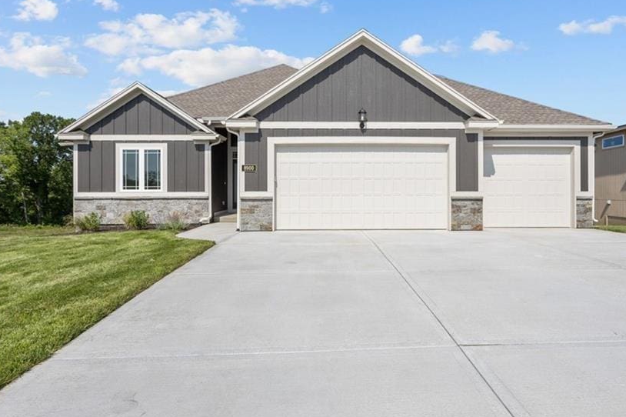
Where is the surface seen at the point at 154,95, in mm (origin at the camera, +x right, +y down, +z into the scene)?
(-5235, -3741, 16309)

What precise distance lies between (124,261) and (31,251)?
3.11 meters

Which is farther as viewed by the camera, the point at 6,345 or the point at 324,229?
the point at 324,229

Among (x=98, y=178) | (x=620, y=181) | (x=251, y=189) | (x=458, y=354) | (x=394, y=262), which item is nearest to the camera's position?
(x=458, y=354)

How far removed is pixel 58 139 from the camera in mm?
16609

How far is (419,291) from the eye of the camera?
6042 millimetres

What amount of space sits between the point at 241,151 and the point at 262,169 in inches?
31.6

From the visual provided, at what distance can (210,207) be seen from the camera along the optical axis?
651 inches

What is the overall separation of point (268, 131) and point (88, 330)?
388 inches

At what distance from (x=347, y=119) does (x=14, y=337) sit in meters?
10.8

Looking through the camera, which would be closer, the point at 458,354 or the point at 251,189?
the point at 458,354

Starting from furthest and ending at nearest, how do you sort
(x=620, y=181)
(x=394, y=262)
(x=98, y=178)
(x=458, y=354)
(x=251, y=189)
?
(x=620, y=181)
(x=98, y=178)
(x=251, y=189)
(x=394, y=262)
(x=458, y=354)

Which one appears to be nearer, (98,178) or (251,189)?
(251,189)

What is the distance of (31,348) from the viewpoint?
4.18m

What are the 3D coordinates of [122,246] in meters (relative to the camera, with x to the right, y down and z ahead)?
(-4.13, 0.83, 10.62)

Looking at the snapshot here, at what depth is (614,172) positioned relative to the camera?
23.5m

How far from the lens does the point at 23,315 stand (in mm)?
5207

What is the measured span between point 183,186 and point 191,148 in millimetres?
1319

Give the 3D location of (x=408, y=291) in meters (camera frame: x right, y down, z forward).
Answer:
(1.22, 1.06, 6.02)

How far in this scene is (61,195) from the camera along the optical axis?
24.6m

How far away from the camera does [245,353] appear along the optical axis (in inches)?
160

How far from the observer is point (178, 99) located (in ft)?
62.6

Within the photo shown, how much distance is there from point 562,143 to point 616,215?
11.0 m
